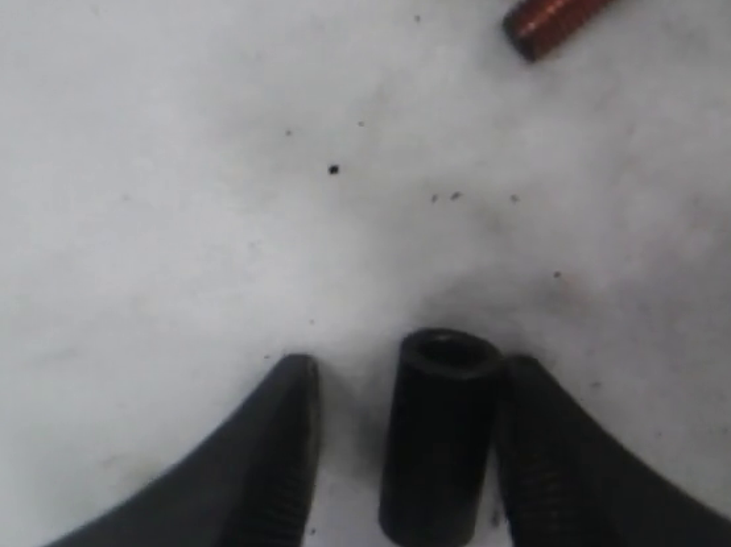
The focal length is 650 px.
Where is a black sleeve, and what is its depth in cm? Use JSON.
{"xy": [438, 458], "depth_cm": 10.3}
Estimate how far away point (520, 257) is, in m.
0.111
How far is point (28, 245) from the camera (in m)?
0.110
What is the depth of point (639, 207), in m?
0.109
